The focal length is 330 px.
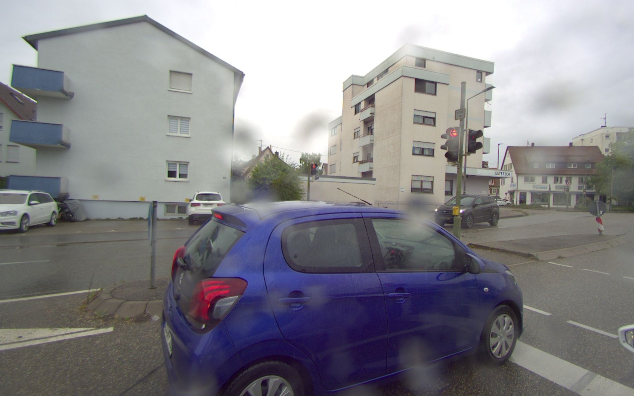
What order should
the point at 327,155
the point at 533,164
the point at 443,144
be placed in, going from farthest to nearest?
the point at 533,164 > the point at 327,155 > the point at 443,144

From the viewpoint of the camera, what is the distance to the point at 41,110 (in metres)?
17.4

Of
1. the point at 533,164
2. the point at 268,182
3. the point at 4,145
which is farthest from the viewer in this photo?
the point at 533,164

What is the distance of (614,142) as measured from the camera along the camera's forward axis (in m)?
57.2

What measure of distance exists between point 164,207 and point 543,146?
257ft

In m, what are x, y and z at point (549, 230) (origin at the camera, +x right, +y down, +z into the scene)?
(9.70, 1.20, 13.68)

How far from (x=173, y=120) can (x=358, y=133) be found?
2115 cm

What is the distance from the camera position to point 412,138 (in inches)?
1169

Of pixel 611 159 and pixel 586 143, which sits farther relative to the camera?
pixel 586 143

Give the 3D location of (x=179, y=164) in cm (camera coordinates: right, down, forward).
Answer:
(-861, -213, 2002)

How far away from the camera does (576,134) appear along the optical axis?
3000 inches

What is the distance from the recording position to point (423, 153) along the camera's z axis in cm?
3013

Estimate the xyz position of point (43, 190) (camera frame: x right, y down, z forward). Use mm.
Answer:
(-14072, -505, 16567)

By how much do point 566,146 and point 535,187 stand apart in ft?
41.2

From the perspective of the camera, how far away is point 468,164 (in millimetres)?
32224

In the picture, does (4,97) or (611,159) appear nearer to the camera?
(4,97)

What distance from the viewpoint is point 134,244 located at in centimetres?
1895

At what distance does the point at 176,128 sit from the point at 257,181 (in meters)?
6.51

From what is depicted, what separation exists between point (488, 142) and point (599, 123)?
55291 millimetres

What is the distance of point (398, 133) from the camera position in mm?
29312

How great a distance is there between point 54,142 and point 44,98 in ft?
8.96

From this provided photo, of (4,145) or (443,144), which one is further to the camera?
(4,145)

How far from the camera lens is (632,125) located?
6661 centimetres
